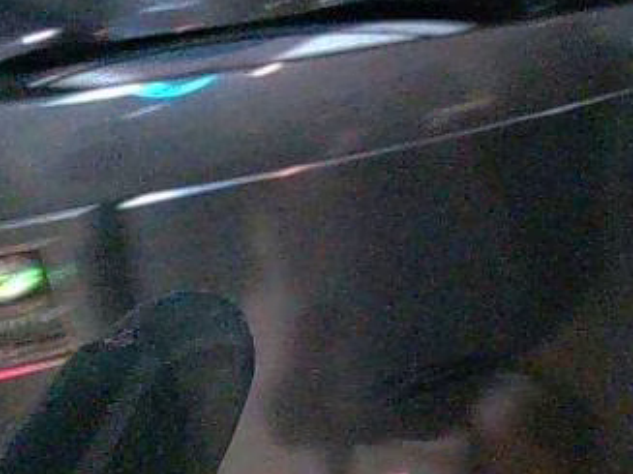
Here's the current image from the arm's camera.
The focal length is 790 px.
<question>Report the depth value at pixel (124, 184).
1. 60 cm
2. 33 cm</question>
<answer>2</answer>
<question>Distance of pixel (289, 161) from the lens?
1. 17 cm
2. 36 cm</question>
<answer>2</answer>
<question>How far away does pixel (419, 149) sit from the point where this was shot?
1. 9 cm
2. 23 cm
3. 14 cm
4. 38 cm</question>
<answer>4</answer>
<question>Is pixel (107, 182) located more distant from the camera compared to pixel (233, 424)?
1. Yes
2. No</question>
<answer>1</answer>
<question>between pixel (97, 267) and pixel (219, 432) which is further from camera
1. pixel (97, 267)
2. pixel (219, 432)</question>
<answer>1</answer>
